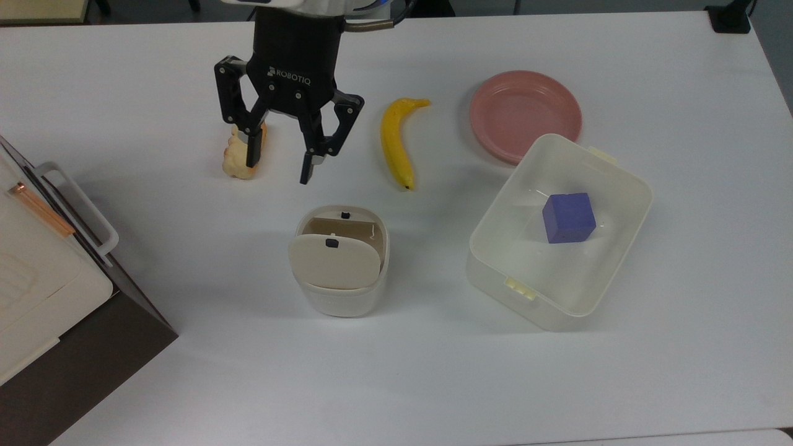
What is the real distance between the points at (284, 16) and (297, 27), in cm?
1.6
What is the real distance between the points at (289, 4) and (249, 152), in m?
0.17
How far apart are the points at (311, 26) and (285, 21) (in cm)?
2.2
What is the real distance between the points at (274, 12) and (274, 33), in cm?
1.8
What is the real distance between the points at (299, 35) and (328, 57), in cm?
3.5
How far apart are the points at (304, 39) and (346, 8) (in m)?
0.04
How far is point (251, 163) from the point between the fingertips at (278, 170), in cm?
2.8
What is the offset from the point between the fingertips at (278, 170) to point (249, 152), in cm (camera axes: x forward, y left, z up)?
-1.9, 2.5, 1.6
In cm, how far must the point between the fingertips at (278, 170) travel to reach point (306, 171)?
3.7
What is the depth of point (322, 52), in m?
0.47
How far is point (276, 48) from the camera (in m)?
0.47
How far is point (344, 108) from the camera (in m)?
0.52
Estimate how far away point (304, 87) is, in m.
0.51
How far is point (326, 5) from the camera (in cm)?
44.1
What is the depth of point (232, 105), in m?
0.53
